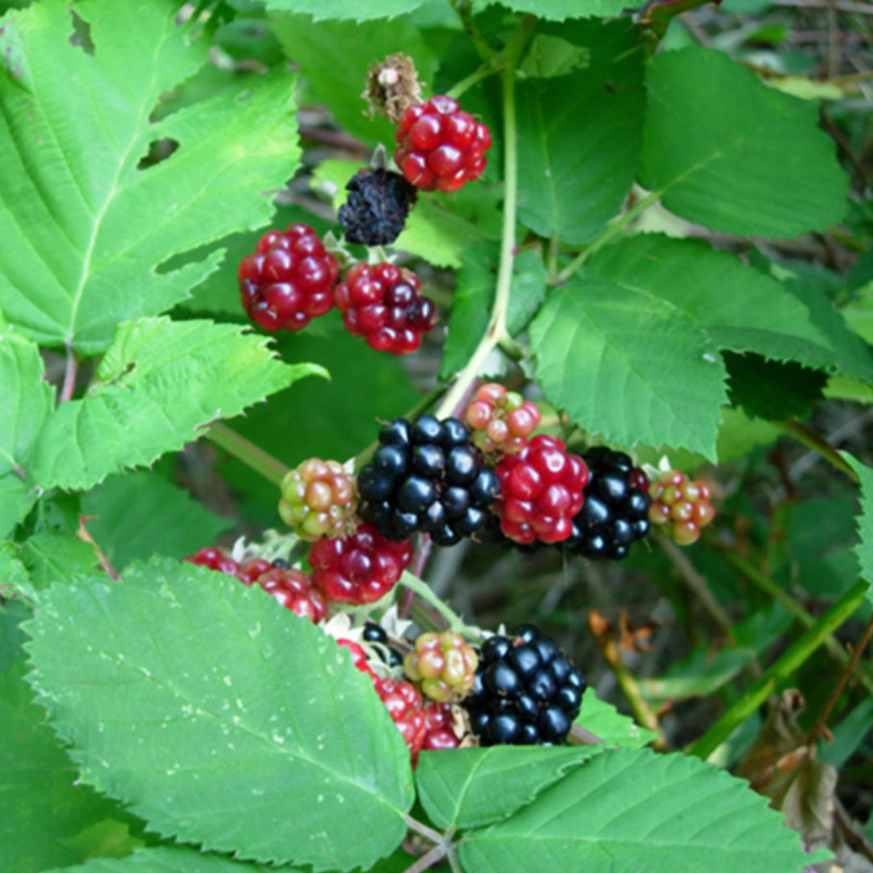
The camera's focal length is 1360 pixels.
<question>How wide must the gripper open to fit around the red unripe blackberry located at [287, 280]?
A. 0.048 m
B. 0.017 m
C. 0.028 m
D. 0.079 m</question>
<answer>B</answer>
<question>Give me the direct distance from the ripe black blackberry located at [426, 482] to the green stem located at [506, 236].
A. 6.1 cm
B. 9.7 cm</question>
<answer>A</answer>
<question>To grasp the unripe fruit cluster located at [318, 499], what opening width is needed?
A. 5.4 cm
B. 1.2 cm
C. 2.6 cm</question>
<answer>B</answer>
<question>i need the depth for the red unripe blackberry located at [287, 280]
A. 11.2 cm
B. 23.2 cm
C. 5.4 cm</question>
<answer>B</answer>
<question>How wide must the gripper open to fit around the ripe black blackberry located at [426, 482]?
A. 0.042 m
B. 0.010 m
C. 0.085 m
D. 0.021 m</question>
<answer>D</answer>
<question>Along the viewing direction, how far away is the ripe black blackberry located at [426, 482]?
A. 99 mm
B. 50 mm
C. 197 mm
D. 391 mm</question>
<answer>C</answer>
